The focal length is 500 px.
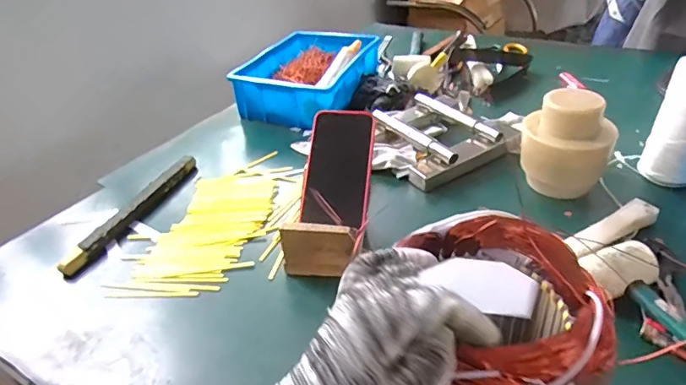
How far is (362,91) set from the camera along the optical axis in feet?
3.013

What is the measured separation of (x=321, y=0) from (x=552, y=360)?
5.956 feet

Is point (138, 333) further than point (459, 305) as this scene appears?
Yes

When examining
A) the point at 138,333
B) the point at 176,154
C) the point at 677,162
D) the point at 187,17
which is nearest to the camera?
the point at 138,333

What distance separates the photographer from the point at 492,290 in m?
0.281

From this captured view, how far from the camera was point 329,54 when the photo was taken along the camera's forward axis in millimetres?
1026

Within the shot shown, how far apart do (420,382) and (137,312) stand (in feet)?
1.285

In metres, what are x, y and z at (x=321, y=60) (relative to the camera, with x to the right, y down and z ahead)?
(-0.043, -0.266, 1.002)

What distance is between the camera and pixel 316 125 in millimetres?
659

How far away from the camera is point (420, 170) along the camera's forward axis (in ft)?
2.306

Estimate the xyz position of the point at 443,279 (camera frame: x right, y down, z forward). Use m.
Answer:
(0.056, 0.048, 0.274)

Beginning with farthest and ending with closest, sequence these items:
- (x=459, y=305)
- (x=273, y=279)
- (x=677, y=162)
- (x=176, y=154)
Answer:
(x=176, y=154), (x=677, y=162), (x=273, y=279), (x=459, y=305)

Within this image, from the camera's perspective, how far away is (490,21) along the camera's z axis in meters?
2.045

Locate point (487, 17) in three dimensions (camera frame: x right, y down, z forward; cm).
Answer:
(58.9, -71.3, 202.7)

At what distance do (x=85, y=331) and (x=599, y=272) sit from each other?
0.532 metres

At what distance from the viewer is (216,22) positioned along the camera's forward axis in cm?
167.5

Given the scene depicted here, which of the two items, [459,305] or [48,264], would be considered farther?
[48,264]

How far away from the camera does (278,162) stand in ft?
2.587

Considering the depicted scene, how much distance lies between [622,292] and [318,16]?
1.655 m

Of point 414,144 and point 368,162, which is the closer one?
point 368,162

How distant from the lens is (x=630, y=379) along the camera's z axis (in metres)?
0.459

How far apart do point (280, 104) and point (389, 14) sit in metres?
1.352

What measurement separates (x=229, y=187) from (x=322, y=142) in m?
0.162
